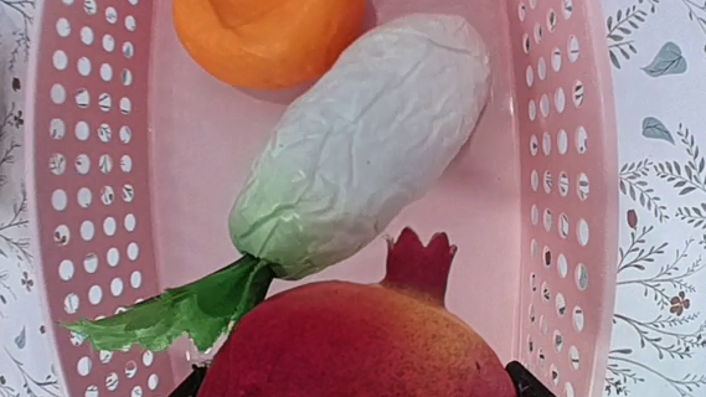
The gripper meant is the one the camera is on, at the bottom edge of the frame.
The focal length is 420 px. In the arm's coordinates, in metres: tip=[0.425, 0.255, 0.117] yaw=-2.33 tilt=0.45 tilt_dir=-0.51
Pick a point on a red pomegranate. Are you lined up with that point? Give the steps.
Red pomegranate: pixel (341, 376)
Where the gripper would land: (383, 280)
Offset right in the image ~ 0.001 m
Offset up in the image ~ 0.020 m (measured parallel to the ground, though from here the point appears below the landing spot)
Image right, in the arm's axes = (cos(yaw), sin(yaw)) = (cos(-2.33), sin(-2.33)) = (-0.688, -0.725)
Image up, in the arm's axes = (-sin(yaw), cos(yaw)) = (0.725, -0.688)
Move = offset right * image right + offset up * image up = 0.001 * (-0.688, -0.725) + 0.020 * (0.725, -0.688) = (0.014, -0.014) m
Goal = tip + move = (0.425, 0.255) + (0.014, -0.014) = (0.439, 0.241) m
Distance to move = sqrt(0.014**2 + (-0.014)**2) = 0.01980 m
Lined up (within 0.02 m)? 0.01980 < 0.02, so yes
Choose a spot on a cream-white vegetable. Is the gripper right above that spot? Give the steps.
Cream-white vegetable: pixel (364, 144)
Where the gripper would land: (383, 280)
Offset right in the image ~ -0.001 m
Offset up in the image ~ 0.060 m
Image right, in the arm's axes = (cos(yaw), sin(yaw)) = (cos(-2.33), sin(-2.33)) = (-0.688, -0.725)
Image up, in the arm's axes = (-sin(yaw), cos(yaw)) = (0.725, -0.688)
Move = offset right * image right + offset up * image up = -0.001 * (-0.688, -0.725) + 0.060 * (0.725, -0.688) = (0.044, -0.041) m
Goal = tip + move = (0.425, 0.255) + (0.044, -0.041) = (0.469, 0.214) m
Distance to move = sqrt(0.044**2 + (-0.041)**2) = 0.060 m
Lined up (within 0.02 m)? 0.060 >= 0.02, so no
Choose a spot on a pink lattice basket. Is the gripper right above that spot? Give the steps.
Pink lattice basket: pixel (143, 144)
Where the gripper would land: (383, 280)
Offset right in the image ~ -0.125 m
Offset up in the image ~ 0.070 m
Image right, in the arm's axes = (cos(yaw), sin(yaw)) = (cos(-2.33), sin(-2.33)) = (-0.688, -0.725)
Image up, in the arm's axes = (-sin(yaw), cos(yaw)) = (0.725, -0.688)
Move = offset right * image right + offset up * image up = -0.125 * (-0.688, -0.725) + 0.070 * (0.725, -0.688) = (0.137, 0.042) m
Goal = tip + move = (0.425, 0.255) + (0.137, 0.042) = (0.562, 0.297) m
Distance to move = sqrt(0.137**2 + 0.042**2) = 0.143 m
Lined up (within 0.02 m)? 0.143 >= 0.02, so no
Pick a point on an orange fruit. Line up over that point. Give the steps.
Orange fruit: pixel (269, 0)
Where the gripper would land: (383, 280)
Offset right in the image ~ -0.037 m
Offset up in the image ~ 0.118 m
Image right, in the arm's axes = (cos(yaw), sin(yaw)) = (cos(-2.33), sin(-2.33)) = (-0.688, -0.725)
Image up, in the arm's axes = (-sin(yaw), cos(yaw)) = (0.725, -0.688)
Move = offset right * image right + offset up * image up = -0.037 * (-0.688, -0.725) + 0.118 * (0.725, -0.688) = (0.111, -0.054) m
Goal = tip + move = (0.425, 0.255) + (0.111, -0.054) = (0.536, 0.201) m
Distance to move = sqrt(0.111**2 + (-0.054)**2) = 0.123 m
Lined up before the move (within 0.02 m)? 0.123 >= 0.02, so no
